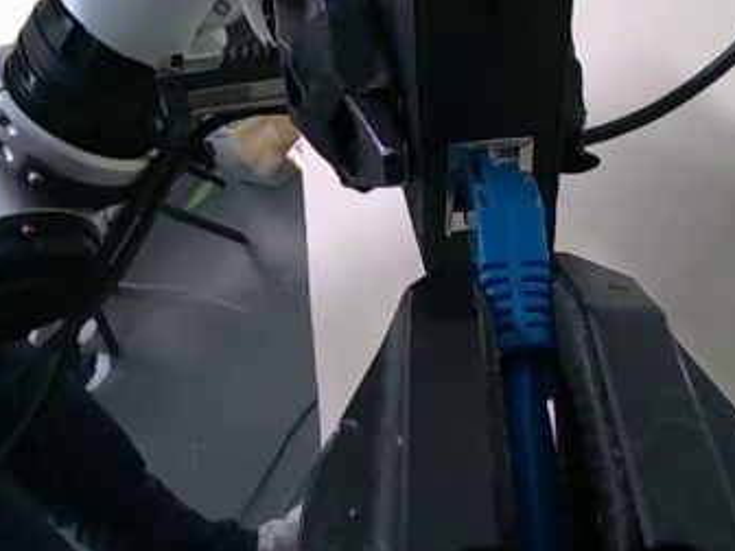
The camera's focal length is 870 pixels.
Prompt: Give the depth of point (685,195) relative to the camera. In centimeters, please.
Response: 29 cm

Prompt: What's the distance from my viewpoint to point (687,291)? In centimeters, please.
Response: 26 cm

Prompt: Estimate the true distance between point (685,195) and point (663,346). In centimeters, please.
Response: 23 cm

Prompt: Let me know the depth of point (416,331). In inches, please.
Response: 3 in

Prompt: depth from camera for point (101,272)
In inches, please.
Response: 12 in

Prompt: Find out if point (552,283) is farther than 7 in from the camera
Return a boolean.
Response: false

